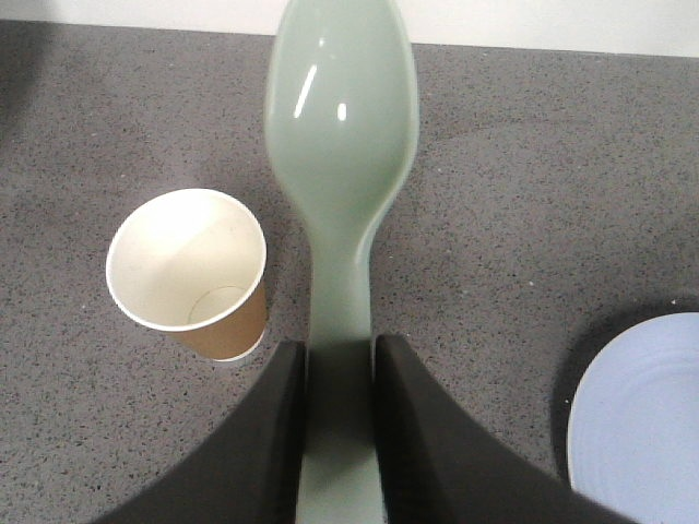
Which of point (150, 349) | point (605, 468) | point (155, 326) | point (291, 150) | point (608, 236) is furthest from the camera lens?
point (608, 236)

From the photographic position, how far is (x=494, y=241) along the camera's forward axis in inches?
17.68

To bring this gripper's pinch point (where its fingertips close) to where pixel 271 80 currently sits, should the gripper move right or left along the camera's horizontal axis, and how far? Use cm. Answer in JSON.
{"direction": "left", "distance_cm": 2.0}

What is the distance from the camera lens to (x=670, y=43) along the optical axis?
0.535m

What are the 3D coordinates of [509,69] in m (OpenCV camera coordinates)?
(0.170, -0.170, 0.539)

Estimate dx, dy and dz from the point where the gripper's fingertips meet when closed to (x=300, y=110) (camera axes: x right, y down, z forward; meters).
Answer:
(-0.011, -0.068, 0.039)

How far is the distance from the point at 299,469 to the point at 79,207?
425mm

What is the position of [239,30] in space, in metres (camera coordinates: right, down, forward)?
(-0.102, -0.217, 0.557)

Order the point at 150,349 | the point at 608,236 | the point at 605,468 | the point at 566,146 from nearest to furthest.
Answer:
the point at 605,468 < the point at 150,349 < the point at 608,236 < the point at 566,146

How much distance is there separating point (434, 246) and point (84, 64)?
38.9 cm

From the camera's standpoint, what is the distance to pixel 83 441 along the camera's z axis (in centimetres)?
37.5

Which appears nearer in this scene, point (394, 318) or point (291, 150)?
point (291, 150)

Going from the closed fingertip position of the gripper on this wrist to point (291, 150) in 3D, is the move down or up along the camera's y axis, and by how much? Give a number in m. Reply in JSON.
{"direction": "up", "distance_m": 0.056}

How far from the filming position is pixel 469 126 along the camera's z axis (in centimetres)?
50.6

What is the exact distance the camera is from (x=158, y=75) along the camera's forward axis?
0.532m

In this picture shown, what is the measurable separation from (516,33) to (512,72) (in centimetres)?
3.9

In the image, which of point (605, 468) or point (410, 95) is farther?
point (605, 468)

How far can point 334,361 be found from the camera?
0.102 metres

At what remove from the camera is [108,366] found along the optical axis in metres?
0.400

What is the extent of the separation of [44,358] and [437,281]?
305mm

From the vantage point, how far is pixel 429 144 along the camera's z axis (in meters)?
0.496

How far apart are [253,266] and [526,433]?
222 millimetres

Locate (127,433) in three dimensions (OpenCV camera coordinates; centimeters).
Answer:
(-14.7, 13.6, 37.8)

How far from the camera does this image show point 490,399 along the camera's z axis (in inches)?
15.28

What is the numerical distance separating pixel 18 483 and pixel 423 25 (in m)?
0.511

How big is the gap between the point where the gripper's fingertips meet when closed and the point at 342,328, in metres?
0.010

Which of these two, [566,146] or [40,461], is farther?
[566,146]
